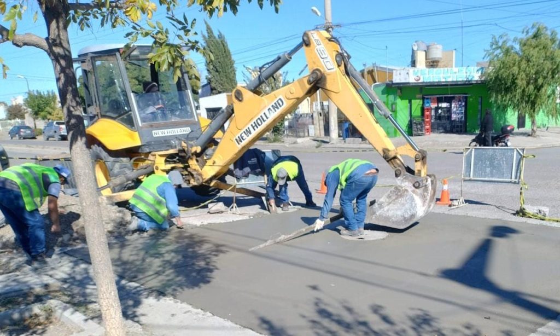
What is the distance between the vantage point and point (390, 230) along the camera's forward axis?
24.2ft

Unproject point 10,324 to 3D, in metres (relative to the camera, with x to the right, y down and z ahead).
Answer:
(-2.47, 1.44, 4.38)

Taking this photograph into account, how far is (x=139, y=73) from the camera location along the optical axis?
935 cm

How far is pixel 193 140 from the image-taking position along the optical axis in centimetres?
906

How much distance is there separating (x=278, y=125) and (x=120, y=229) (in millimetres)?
22789

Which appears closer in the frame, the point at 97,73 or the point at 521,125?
the point at 97,73

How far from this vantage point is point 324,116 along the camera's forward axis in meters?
32.9

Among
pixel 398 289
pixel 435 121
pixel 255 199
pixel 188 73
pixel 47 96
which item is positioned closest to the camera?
pixel 188 73

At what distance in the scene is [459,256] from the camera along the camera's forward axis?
19.7 feet

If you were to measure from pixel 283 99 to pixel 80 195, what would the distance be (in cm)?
461

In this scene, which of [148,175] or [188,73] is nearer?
[188,73]

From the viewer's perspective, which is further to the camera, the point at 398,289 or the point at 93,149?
the point at 93,149

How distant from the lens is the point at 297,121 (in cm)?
3259

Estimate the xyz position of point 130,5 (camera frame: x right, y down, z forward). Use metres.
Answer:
(-1.02, -1.11, 3.26)

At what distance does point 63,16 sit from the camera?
10.9 feet

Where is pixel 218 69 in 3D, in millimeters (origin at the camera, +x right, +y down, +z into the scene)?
(-5875, -9374, 45625)

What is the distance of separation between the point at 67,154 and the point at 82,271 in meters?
7.44

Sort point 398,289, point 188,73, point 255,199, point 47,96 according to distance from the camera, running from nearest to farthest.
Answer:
point 188,73 < point 398,289 < point 255,199 < point 47,96

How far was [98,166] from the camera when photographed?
9.95 metres

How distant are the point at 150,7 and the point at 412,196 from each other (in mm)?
4764

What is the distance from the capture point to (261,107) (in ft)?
25.9

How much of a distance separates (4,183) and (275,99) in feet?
13.2

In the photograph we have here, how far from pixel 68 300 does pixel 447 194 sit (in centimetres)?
689
